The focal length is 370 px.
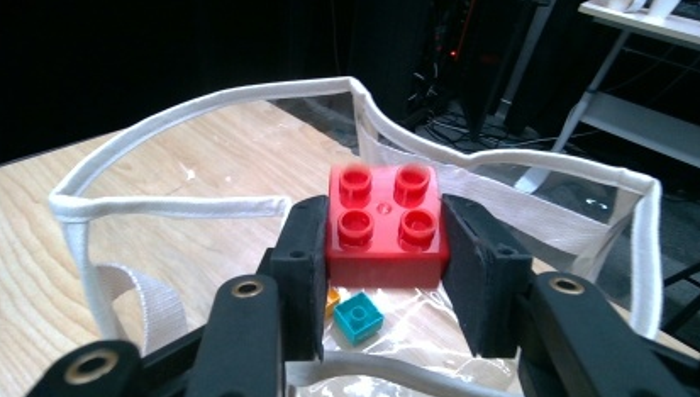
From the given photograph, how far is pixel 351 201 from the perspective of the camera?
109 millimetres

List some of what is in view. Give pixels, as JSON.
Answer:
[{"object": "clear bag", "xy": [205, 106]}]

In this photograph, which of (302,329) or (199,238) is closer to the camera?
(302,329)

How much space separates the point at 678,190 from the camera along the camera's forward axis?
5.594ft

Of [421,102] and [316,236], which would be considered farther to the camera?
[421,102]

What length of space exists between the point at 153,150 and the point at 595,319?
52.3 centimetres

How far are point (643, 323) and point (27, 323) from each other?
0.404m

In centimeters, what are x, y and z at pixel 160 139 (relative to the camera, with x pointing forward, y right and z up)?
(50.1, -25.7, 7.9)

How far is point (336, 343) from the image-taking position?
1.025 ft

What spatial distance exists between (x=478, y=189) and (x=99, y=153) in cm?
22.7

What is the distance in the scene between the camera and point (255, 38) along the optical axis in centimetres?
148.2

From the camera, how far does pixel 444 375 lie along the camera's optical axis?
0.102 m

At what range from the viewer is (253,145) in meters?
0.517

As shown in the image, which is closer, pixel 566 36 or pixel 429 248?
pixel 429 248

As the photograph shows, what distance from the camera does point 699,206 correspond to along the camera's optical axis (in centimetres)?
166.0

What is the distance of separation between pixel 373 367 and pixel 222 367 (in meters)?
0.058

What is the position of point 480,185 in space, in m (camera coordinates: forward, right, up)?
(0.252, 0.090, 0.009)

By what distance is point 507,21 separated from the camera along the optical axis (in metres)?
1.408
